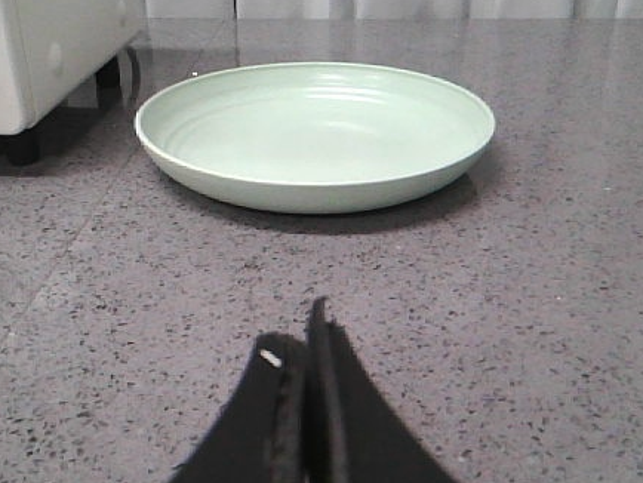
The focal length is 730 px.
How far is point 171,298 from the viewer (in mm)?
291

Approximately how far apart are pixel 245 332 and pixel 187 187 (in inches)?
5.16

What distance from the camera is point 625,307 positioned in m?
0.290

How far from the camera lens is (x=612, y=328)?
278 mm

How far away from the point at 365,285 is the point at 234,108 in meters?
0.210

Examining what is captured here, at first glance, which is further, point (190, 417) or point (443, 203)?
point (443, 203)

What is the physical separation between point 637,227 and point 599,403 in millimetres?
132

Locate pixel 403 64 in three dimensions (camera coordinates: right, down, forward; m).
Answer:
(0.067, -0.144, 0.589)

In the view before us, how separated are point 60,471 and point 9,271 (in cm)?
12.1

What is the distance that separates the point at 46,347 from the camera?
26.2 centimetres

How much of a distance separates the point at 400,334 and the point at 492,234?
0.090 metres

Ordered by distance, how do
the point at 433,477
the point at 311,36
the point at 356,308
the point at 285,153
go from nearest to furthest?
the point at 433,477 < the point at 356,308 < the point at 285,153 < the point at 311,36

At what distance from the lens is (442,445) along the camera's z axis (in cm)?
22.6

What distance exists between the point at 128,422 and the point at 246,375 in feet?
0.485

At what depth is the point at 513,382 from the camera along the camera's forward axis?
0.821 ft

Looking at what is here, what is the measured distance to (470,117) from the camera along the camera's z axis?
1.358ft

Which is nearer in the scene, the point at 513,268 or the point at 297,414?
the point at 297,414

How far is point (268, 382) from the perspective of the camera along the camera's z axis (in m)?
0.096

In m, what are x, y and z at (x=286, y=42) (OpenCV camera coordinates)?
(-0.031, -0.180, 0.649)

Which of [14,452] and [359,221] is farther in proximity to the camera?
[359,221]

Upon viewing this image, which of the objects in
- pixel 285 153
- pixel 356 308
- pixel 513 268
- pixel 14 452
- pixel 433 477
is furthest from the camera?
pixel 285 153

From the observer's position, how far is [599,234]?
34.0cm

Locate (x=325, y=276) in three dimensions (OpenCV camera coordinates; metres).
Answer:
(0.001, 0.014, 0.306)
